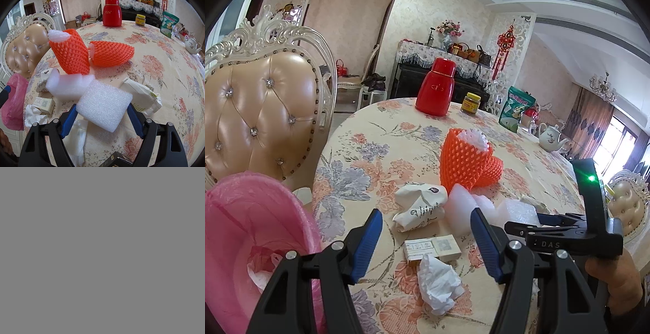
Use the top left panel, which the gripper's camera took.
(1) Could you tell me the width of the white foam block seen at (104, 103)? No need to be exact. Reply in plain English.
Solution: Around 65mm across.
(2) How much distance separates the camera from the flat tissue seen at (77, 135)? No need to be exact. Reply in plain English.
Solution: Depth: 107mm.
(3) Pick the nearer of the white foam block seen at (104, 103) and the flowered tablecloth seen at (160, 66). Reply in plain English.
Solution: Looks like the white foam block.
